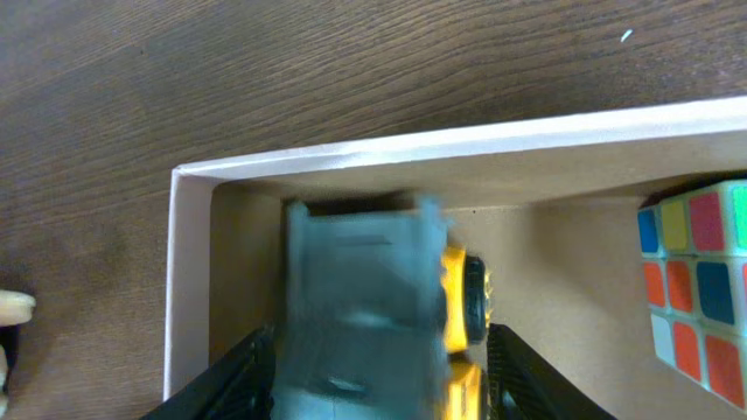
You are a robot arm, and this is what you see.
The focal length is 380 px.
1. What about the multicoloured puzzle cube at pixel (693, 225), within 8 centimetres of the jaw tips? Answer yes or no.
No.
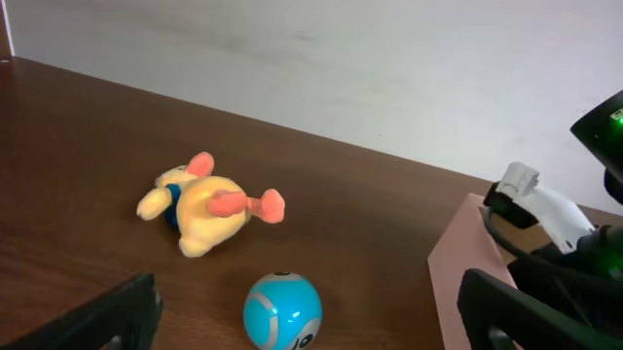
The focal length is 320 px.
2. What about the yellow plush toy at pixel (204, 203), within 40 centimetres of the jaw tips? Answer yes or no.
Yes.
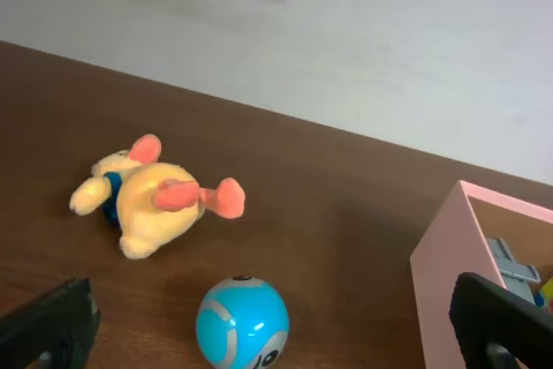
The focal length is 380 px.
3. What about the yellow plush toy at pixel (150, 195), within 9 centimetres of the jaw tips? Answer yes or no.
No.
